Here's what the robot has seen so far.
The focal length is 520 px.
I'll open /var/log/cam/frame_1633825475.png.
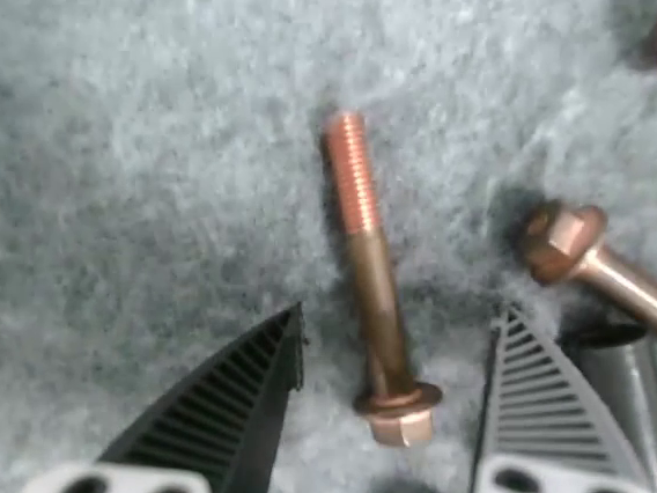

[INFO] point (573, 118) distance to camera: 12.1 centimetres.
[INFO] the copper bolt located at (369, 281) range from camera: 11.6 centimetres.
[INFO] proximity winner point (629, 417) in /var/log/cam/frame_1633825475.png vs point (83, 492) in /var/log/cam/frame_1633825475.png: Point (83, 492) in /var/log/cam/frame_1633825475.png.
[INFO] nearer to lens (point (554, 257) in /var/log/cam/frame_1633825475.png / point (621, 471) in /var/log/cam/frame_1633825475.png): Point (621, 471) in /var/log/cam/frame_1633825475.png.
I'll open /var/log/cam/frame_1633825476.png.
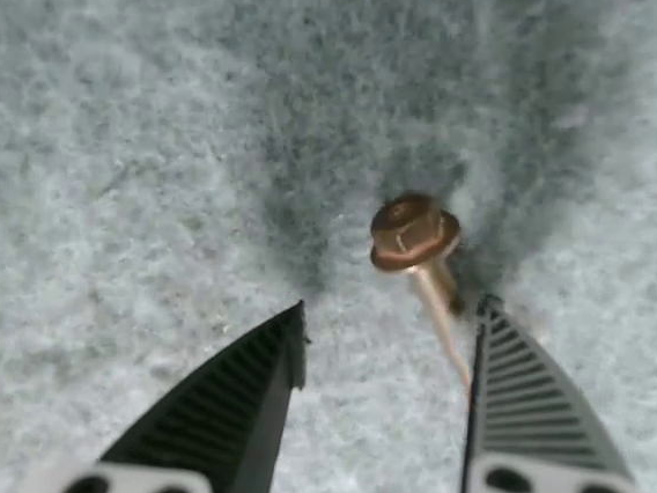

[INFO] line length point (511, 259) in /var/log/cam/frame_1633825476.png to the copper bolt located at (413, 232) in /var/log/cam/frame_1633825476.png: 2.9 centimetres.
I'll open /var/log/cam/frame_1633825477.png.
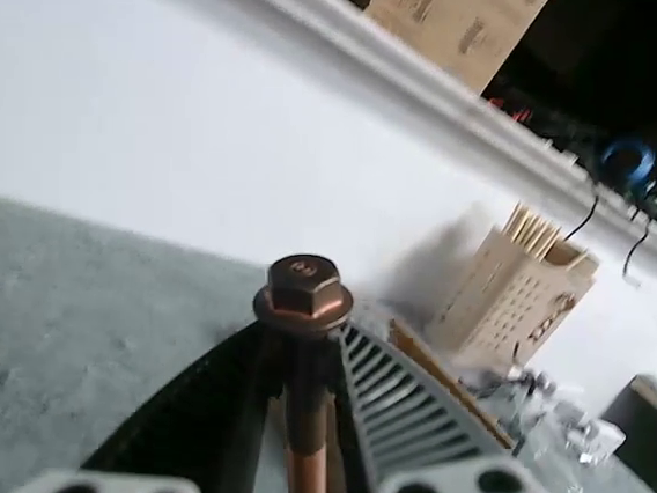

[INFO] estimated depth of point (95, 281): 38.2 centimetres.
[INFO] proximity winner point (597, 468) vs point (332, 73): Point (332, 73).
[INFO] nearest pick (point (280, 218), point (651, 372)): Point (280, 218).
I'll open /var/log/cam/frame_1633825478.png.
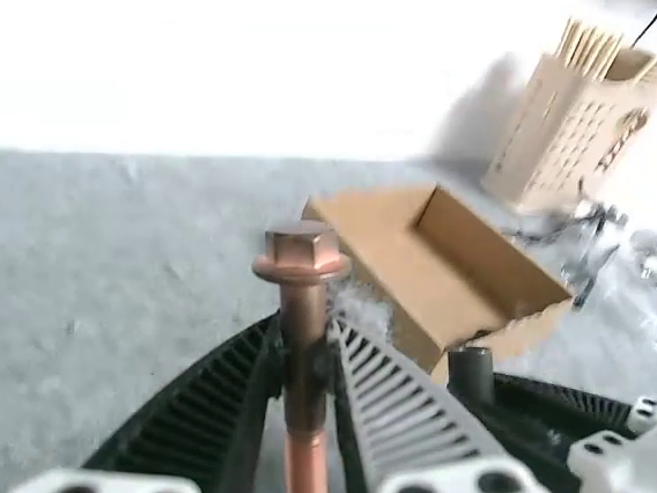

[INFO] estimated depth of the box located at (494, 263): 43.9 centimetres.
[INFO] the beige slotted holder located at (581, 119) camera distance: 56.7 centimetres.
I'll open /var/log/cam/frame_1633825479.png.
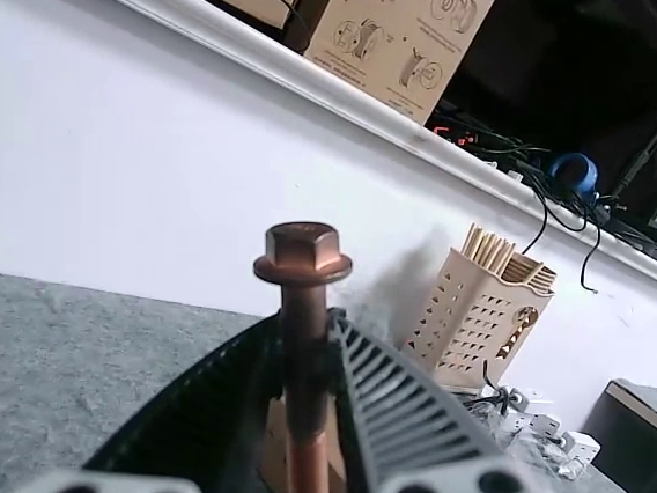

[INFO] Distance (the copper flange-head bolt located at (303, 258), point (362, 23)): 49.3 centimetres.
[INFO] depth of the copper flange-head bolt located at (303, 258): 11.2 centimetres.
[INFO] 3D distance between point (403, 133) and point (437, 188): 12.0 centimetres.
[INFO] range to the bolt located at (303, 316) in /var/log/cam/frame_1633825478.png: 11.5 centimetres.
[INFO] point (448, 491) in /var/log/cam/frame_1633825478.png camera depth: 7.1 centimetres.
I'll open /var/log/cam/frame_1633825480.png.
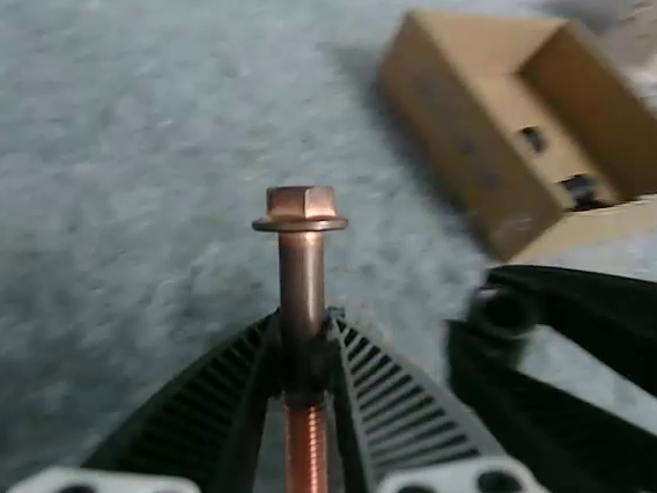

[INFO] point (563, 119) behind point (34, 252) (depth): 19.8 centimetres.
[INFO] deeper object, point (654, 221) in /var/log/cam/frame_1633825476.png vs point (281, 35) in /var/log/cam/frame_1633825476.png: Point (654, 221) in /var/log/cam/frame_1633825476.png.
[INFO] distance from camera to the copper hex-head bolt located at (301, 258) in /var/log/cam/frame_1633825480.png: 11.0 centimetres.
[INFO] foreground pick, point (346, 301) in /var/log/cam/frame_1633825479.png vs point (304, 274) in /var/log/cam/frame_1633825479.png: Point (304, 274) in /var/log/cam/frame_1633825479.png.
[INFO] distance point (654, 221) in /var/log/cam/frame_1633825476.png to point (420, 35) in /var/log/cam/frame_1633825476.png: 7.3 centimetres.
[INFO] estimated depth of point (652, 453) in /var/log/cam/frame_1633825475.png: 11.0 centimetres.
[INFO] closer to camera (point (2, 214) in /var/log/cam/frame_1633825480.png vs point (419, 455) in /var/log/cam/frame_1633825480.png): Point (419, 455) in /var/log/cam/frame_1633825480.png.
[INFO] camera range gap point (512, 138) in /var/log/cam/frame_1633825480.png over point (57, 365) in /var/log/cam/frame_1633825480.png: 8.6 centimetres.
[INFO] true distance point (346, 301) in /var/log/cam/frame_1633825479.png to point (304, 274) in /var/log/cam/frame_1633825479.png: 55.1 centimetres.
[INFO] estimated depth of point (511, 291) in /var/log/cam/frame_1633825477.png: 61.6 centimetres.
